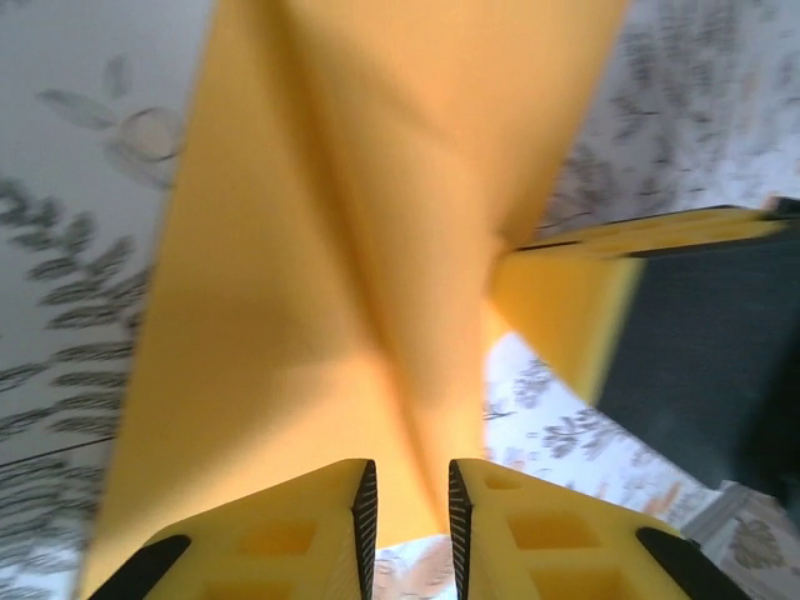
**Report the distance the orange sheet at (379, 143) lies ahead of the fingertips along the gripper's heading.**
Roughly 3.1 centimetres.

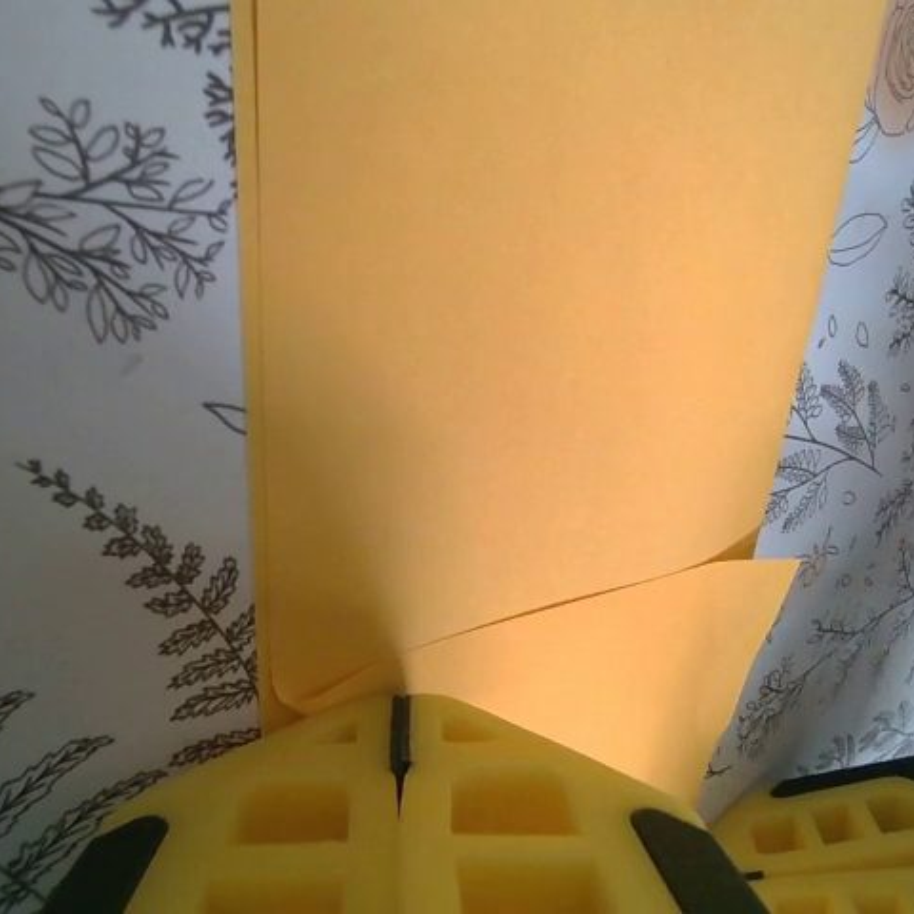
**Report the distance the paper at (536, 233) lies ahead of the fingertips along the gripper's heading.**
Roughly 1.9 centimetres.

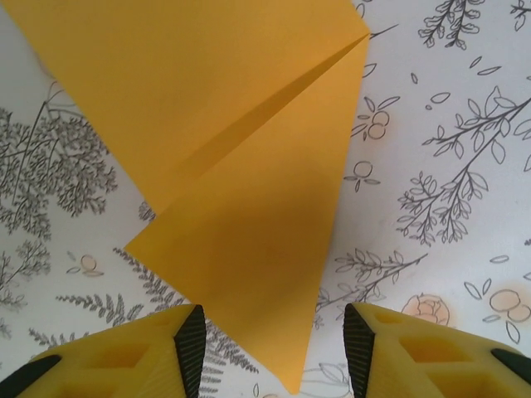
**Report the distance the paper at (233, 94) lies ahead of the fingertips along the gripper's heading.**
Roughly 4.4 centimetres.

